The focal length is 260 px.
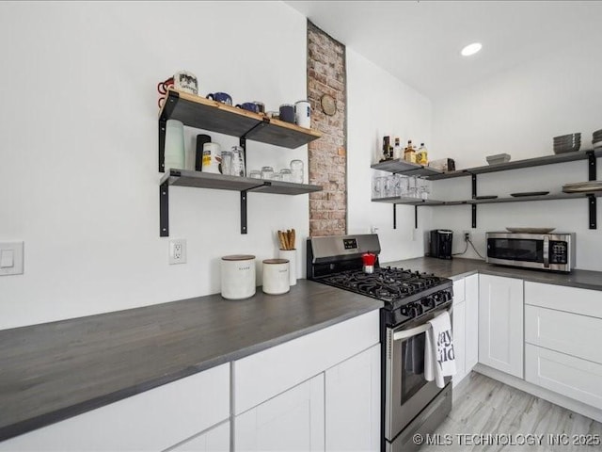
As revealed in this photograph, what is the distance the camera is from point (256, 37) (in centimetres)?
162

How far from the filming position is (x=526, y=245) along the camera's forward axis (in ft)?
7.00

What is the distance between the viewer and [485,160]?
8.71 ft

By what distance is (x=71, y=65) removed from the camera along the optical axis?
1070mm

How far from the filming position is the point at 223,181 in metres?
1.22

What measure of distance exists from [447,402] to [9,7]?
2.99 metres

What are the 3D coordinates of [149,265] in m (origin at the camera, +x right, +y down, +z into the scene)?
(-0.73, 0.19, 1.23)

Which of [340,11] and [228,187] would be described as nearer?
[228,187]

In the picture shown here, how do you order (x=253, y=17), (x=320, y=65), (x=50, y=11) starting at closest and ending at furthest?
1. (x=50, y=11)
2. (x=253, y=17)
3. (x=320, y=65)

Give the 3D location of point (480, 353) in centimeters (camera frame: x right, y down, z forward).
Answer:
(150, 107, 216)

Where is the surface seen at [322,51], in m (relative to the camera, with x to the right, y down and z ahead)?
(0.16, -1.35, 1.99)

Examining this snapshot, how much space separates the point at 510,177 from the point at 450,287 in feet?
5.22

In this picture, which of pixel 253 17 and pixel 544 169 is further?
pixel 544 169

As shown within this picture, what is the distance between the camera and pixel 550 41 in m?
2.11

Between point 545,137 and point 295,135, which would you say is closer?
point 295,135

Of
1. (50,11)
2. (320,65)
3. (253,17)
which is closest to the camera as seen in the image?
(50,11)

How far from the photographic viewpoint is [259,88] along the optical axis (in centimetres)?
163

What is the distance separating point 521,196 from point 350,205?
4.93 ft

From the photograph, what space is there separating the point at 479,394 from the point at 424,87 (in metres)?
2.92

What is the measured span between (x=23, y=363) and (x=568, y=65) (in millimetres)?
3817

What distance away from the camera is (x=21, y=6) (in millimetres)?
990

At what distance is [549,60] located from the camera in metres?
2.27

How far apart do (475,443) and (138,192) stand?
93.4 inches
